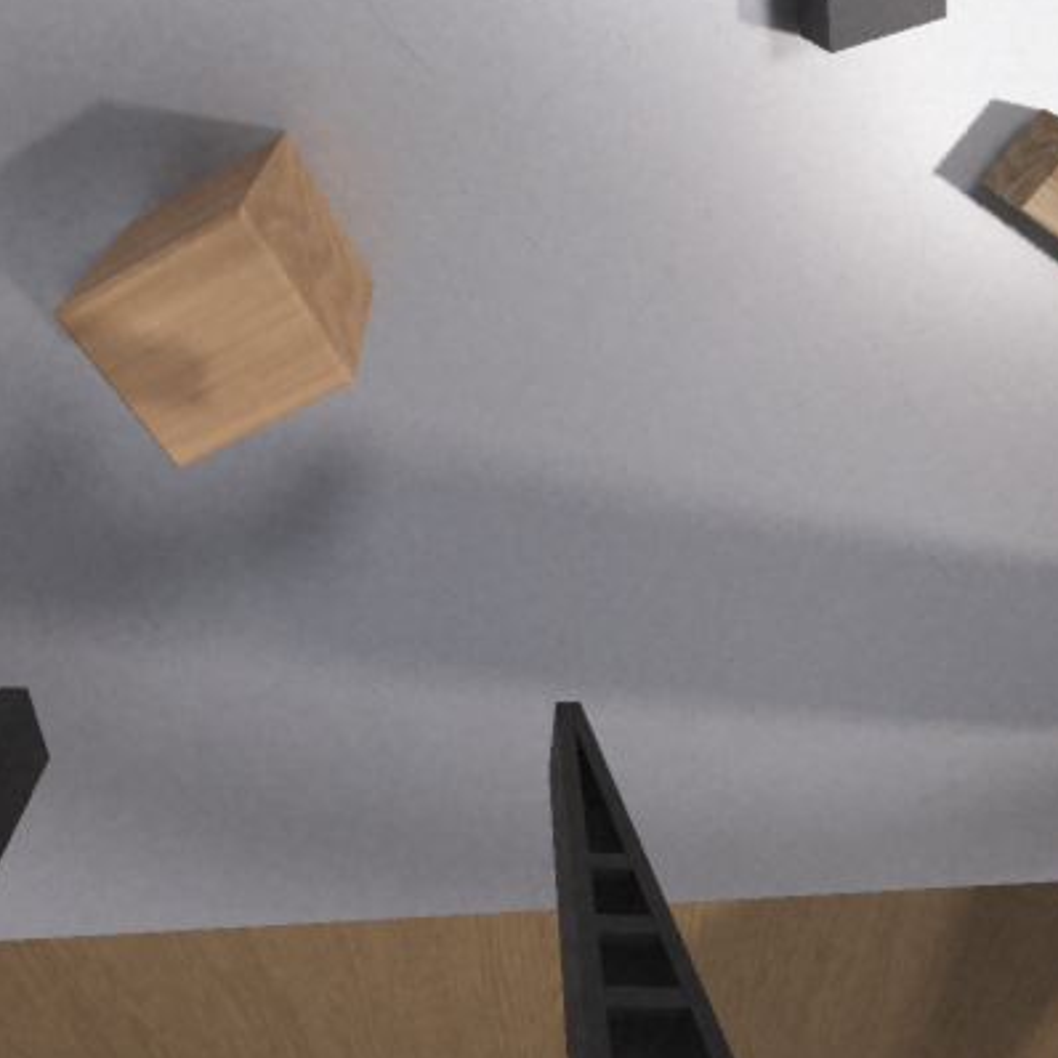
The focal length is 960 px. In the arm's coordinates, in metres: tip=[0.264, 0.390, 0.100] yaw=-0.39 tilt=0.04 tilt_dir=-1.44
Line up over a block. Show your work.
Block: at (224, 304)
Going straight down, the gripper lands at: (377, 303)
Offset right in the image ≈ -0.026 m
Offset up in the image ≈ 0.023 m
Image right, in the arm's axes = (cos(yaw), sin(yaw)) = (cos(-0.39), sin(-0.39)) = (0.925, -0.380)
Image up, in the arm's axes = (-sin(yaw), cos(yaw)) = (0.380, 0.925)
Move = offset right × image right + offset up × image up = -0.026 × (0.925, -0.380) + 0.023 × (0.380, 0.925) = (-0.015, 0.031) m
Goal = tip + move = (0.264, 0.390) + (-0.015, 0.031) = (0.249, 0.421) m
Distance to move = √((-0.015)² + 0.031²) = 0.034 m
Lined up already (within 0.02 m)? 0.034 ≥ 0.02, so no
